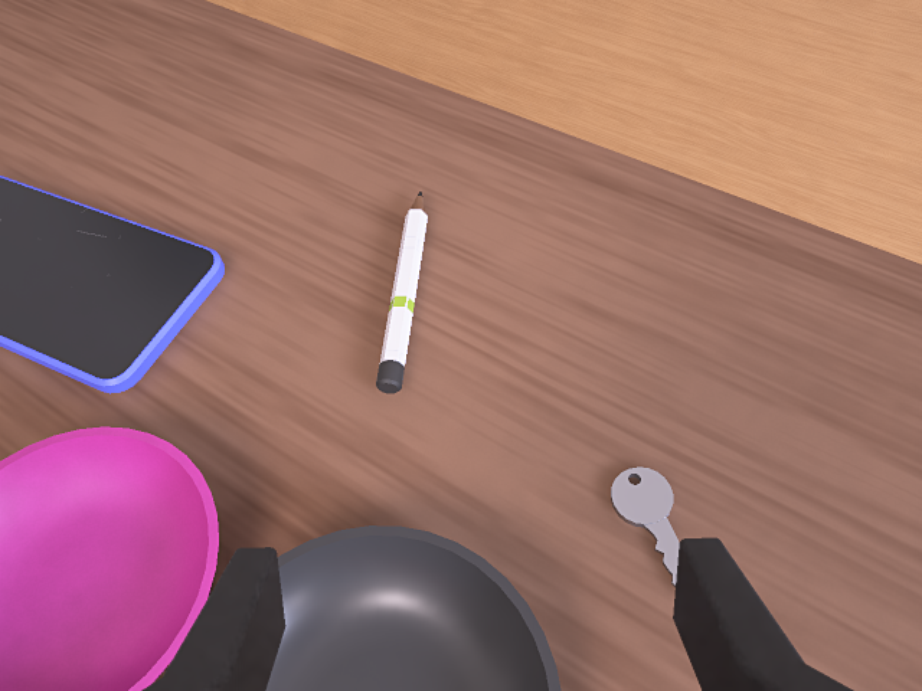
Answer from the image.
the key offset from the fingertips along pointing direction (centimeters) = 10
pre-approach end effector alignment for the surface at <442, 124> (centimeters; use signs: + is right and up) = [-1, 5]
the bowl at <100, 560> offset from the fingertips along pointing direction (centimeters) = 10
the phone offset from the fingertips along pointing direction (centimeters) = 19
side offset from the fingertips to the bowl at <100, 560> (centimeters; use signs: + is right) = -12
the pencil camera range (centimeters) = 28
the phone left or right of hand = left
required end effector move to reach the surface at <228, 218> (centimeters; positive means right and up and forward) = [-10, 2, 23]
